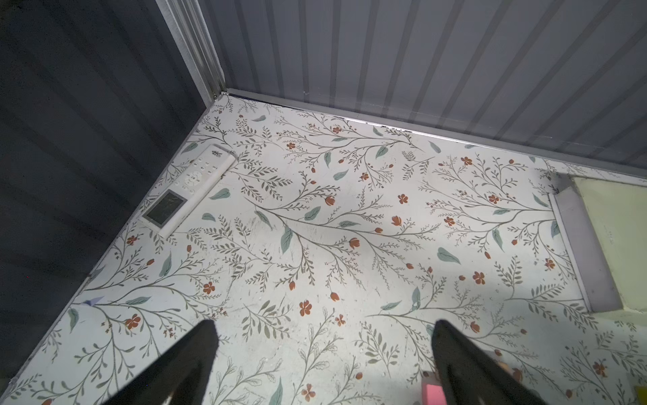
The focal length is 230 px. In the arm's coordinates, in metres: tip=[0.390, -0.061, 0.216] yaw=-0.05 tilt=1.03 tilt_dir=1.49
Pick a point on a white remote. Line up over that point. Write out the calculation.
White remote: at (176, 201)
Going straight down, the gripper lands at: (315, 346)
Error right in the image ≈ -0.208 m
Error up in the image ≈ 0.172 m
Image right, in the arm's axes = (cos(yaw), sin(yaw)) = (cos(-0.05), sin(-0.05)) = (0.999, -0.050)
Image up, in the arm's axes = (-sin(yaw), cos(yaw)) = (0.050, 0.999)
Move = error right × image right + error up × image up = -0.208 × (0.999, -0.050) + 0.172 × (0.050, 0.999) = (-0.199, 0.182) m
Target = tip + move = (0.390, -0.061) + (-0.199, 0.182) = (0.191, 0.121) m
Distance to move = √((-0.199)² + 0.182²) = 0.270 m
Lined up before moving (within 0.02 m)? 0.270 ≥ 0.02, so no
